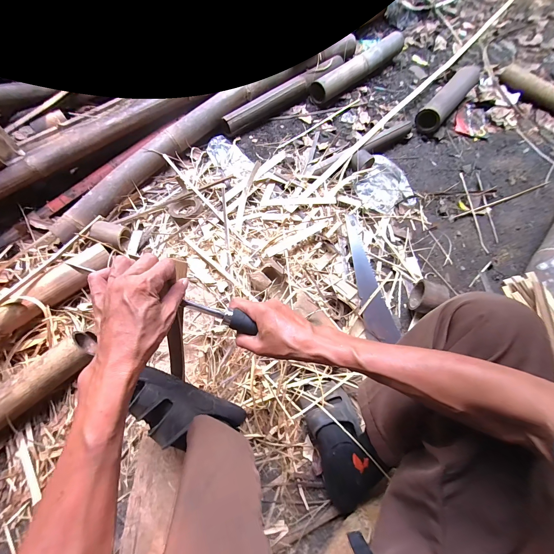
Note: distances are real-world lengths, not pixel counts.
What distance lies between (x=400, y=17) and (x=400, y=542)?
1.77m

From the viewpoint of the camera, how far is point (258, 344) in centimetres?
34.9

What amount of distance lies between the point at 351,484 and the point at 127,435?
456 mm

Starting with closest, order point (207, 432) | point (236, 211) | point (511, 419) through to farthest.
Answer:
point (511, 419) → point (207, 432) → point (236, 211)

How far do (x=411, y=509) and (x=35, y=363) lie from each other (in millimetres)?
711

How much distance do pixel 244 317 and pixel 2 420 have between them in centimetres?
58.0

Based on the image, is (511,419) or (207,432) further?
(207,432)

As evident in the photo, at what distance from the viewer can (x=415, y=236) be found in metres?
0.79

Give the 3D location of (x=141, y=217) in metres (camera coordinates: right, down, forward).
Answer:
(-0.397, -0.174, 0.769)

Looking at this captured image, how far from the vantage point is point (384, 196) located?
0.82 m

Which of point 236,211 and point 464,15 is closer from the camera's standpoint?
point 236,211

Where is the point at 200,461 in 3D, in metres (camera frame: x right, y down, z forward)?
(-0.095, 0.228, 0.325)

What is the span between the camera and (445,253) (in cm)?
75.6

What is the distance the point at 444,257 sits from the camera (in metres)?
0.75

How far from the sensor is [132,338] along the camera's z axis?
0.25m

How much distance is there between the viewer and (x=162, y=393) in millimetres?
414

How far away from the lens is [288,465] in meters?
0.56

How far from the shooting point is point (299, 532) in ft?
1.69

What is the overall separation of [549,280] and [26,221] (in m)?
1.34

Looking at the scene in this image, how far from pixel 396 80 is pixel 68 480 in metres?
1.42

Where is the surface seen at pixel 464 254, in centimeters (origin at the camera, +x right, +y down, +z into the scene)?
(54.5, -6.5, 76.2)

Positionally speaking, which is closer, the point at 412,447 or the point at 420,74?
the point at 412,447

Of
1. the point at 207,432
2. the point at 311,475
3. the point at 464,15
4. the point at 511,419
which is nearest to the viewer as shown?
the point at 511,419
